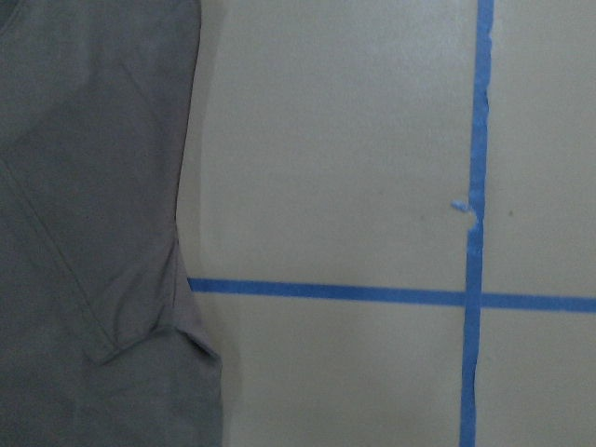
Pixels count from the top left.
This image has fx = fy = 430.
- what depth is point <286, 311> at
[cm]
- around 29.0 cm
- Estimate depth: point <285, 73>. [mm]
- around 293 mm
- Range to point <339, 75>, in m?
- around 0.289 m
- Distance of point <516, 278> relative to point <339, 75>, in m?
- around 0.174 m
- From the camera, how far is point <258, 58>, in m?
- around 0.296 m
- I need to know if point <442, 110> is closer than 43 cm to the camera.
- yes
